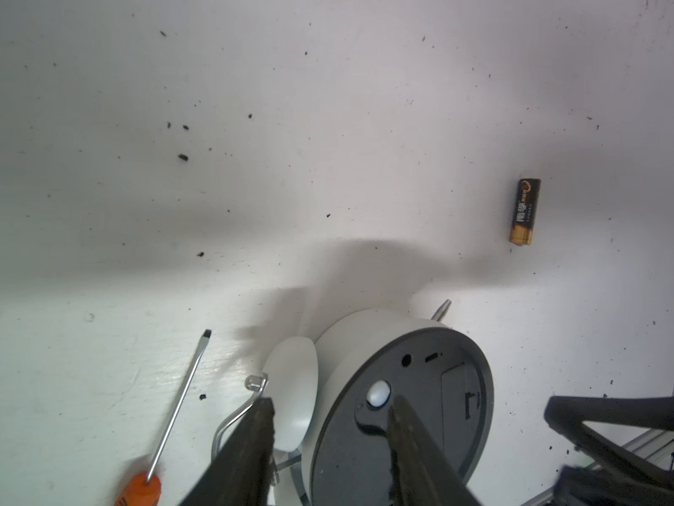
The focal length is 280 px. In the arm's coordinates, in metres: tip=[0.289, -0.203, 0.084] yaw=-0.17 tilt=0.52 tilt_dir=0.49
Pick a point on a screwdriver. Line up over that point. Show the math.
Screwdriver: pixel (141, 483)
Going straight down, the gripper lands at: (287, 339)
Gap right in the image ~ -0.071 m
Gap up in the image ~ -0.065 m
Image right, in the arm's axes = (cos(yaw), sin(yaw)) = (cos(-0.17), sin(-0.17)) = (0.986, -0.169)
Image up, in the arm's axes = (-sin(yaw), cos(yaw)) = (0.169, 0.986)
Move = gap right * image right + gap up * image up = -0.071 * (0.986, -0.169) + (-0.065) * (0.169, 0.986) = (-0.081, -0.052) m
Goal = tip + move = (0.289, -0.203) + (-0.081, -0.052) = (0.208, -0.255) m
Distance to move = sqrt((-0.081)**2 + (-0.052)**2) = 0.096 m
Lined up already (within 0.02 m)? 0.096 >= 0.02, so no
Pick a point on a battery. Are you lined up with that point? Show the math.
Battery: pixel (529, 185)
Going straight down, the gripper lands at: (287, 339)
Gap right in the image ~ 0.199 m
Gap up in the image ~ 0.077 m
Image right, in the arm's axes = (cos(yaw), sin(yaw)) = (cos(-0.17), sin(-0.17)) = (0.986, -0.169)
Image up, in the arm's axes = (-sin(yaw), cos(yaw)) = (0.169, 0.986)
Move = gap right * image right + gap up * image up = 0.199 * (0.986, -0.169) + 0.077 * (0.169, 0.986) = (0.209, 0.042) m
Goal = tip + move = (0.289, -0.203) + (0.209, 0.042) = (0.498, -0.161) m
Distance to move = sqrt(0.209**2 + 0.042**2) = 0.213 m
Lined up (within 0.02 m)? 0.213 >= 0.02, so no
